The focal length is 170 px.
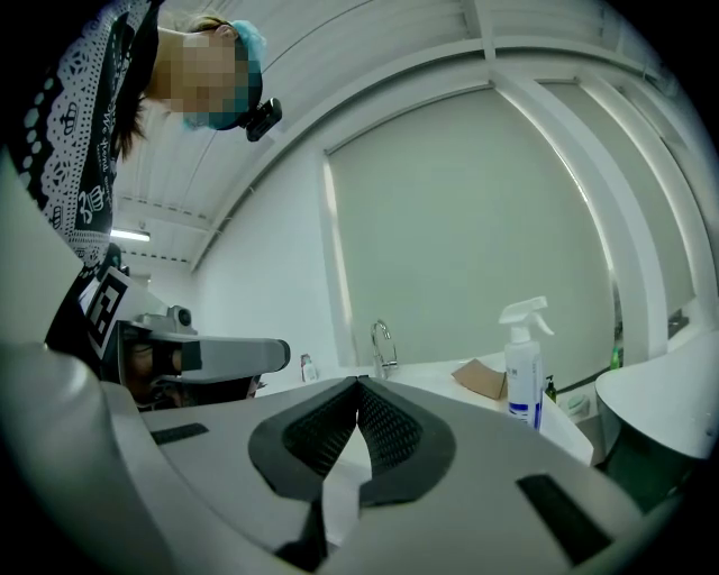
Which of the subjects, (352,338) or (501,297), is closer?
(501,297)

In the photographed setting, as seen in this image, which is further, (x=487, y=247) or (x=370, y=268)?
(x=370, y=268)

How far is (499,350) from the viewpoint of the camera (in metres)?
0.634

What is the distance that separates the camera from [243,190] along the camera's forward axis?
5.259 feet

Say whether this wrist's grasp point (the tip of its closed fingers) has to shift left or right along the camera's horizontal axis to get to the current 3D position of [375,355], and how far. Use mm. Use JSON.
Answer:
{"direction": "right", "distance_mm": 72}

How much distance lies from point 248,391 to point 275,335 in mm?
1155

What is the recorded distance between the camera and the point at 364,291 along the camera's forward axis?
3.290 feet

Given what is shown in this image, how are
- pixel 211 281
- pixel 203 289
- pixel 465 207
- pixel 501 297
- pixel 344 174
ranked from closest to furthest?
1. pixel 501 297
2. pixel 465 207
3. pixel 344 174
4. pixel 211 281
5. pixel 203 289

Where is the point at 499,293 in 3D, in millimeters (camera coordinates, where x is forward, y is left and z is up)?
(658, -653, -6)

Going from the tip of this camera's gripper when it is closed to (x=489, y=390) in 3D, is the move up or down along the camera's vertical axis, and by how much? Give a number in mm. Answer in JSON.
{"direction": "down", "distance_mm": 224}

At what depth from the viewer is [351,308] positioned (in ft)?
3.408

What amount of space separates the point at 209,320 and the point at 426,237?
2.964 metres

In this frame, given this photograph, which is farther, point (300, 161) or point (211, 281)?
point (211, 281)

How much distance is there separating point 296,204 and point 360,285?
0.818 meters

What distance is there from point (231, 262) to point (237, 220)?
564 mm

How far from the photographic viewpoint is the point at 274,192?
1362 millimetres

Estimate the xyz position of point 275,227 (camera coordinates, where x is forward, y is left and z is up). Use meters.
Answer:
(1.263, 0.705, 0.542)

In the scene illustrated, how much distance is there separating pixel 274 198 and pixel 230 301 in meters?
1.197

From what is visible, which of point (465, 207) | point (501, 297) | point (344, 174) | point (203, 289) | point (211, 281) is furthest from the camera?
point (203, 289)

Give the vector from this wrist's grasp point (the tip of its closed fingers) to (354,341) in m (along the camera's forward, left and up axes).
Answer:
(0.894, 0.029, -0.251)

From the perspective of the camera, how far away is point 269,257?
125.8 cm

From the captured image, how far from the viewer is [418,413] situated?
0.198 ft

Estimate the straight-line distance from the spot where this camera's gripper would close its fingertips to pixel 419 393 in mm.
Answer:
47

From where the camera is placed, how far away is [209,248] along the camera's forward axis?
237.1 centimetres

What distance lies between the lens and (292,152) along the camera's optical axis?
4.336ft

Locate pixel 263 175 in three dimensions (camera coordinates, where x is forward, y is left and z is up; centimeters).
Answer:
(153.5, 110.6, 133.3)

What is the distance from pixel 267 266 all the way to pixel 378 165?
1140 mm
